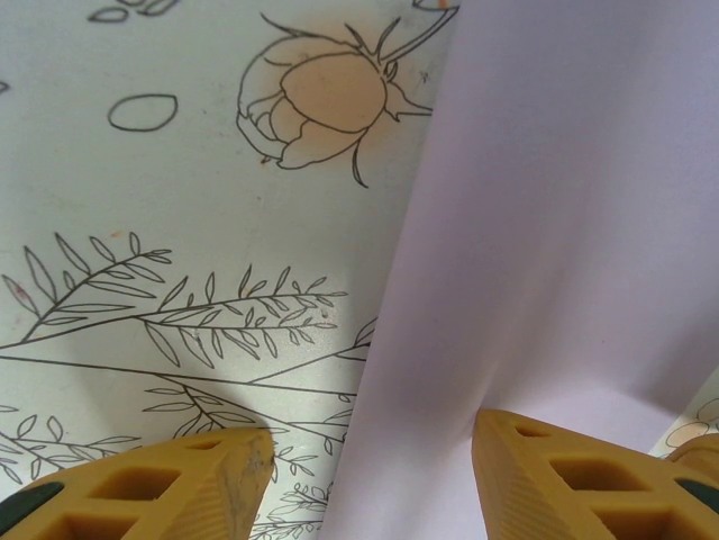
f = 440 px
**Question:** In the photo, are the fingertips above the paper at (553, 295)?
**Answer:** No.

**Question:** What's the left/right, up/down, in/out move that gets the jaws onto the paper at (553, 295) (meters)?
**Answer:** Relative to the jaws and in their own frame, the paper at (553, 295) is 0.035 m right, 0.032 m up and 0.003 m forward.

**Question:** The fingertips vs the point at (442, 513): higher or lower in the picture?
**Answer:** The fingertips are higher in the picture.

